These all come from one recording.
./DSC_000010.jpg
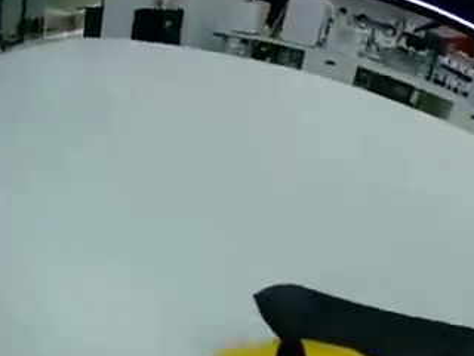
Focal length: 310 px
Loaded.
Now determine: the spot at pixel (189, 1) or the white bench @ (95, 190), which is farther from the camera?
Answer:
the spot at pixel (189, 1)
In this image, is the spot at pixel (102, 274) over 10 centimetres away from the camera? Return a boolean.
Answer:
true
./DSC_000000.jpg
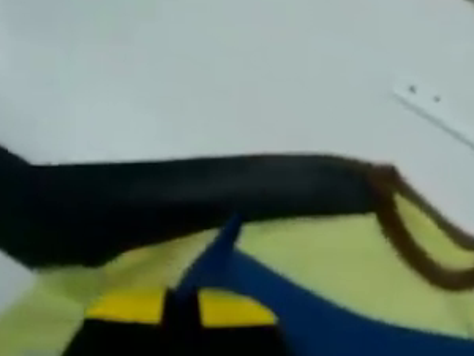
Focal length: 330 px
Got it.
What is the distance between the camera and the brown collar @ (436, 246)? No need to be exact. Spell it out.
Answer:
twenty-one centimetres
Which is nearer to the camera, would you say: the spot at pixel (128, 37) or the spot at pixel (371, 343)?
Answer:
the spot at pixel (371, 343)
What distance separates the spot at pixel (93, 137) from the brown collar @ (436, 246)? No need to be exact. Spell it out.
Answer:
twenty-nine centimetres
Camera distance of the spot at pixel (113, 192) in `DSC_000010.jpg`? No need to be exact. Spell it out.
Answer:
twenty-six centimetres
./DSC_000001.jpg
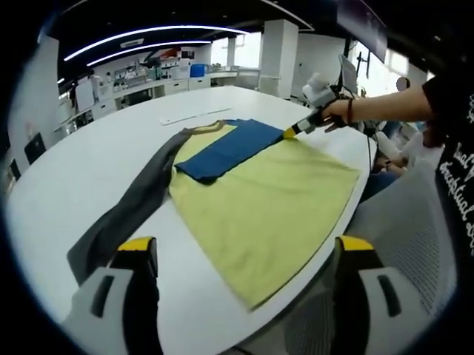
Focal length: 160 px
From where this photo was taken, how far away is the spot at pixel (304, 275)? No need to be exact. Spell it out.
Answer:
sixteen centimetres
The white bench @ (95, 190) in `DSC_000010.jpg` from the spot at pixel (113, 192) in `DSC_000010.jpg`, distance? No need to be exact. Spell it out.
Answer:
two centimetres
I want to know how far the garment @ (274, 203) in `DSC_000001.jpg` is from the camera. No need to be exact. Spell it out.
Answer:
twenty-five centimetres
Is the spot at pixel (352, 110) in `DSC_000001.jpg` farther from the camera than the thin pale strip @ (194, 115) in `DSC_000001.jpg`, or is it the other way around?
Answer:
the thin pale strip @ (194, 115) in `DSC_000001.jpg`
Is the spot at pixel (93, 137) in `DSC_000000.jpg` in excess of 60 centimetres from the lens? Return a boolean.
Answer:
false
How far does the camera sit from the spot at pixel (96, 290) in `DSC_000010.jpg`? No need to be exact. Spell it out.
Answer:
seventeen centimetres
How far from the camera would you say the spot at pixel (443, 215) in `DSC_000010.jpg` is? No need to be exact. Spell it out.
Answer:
thirty-one centimetres
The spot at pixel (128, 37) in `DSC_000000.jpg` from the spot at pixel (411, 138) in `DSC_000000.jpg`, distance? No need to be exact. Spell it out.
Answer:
thirty-four centimetres
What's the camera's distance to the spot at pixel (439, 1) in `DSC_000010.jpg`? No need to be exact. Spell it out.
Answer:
four hundred sixty-nine centimetres
